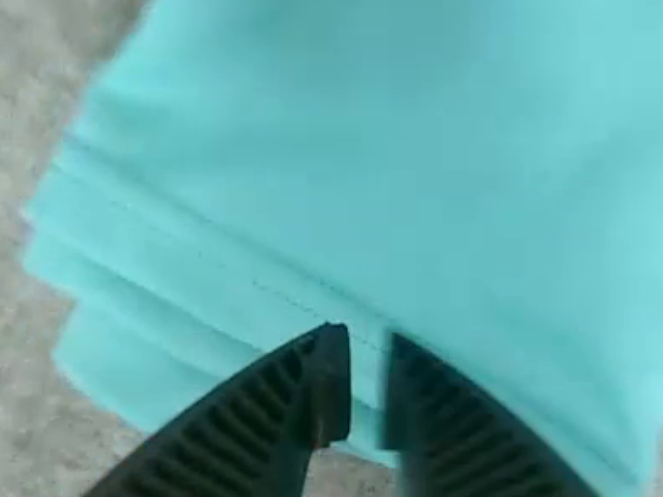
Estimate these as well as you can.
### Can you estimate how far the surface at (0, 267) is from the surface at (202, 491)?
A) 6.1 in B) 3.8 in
A) 6.1 in

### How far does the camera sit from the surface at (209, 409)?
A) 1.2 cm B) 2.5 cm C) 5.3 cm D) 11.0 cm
D) 11.0 cm

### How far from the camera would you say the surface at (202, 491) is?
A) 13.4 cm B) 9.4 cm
B) 9.4 cm

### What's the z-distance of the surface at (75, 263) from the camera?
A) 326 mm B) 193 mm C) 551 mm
B) 193 mm

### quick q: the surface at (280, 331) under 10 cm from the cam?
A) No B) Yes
A) No

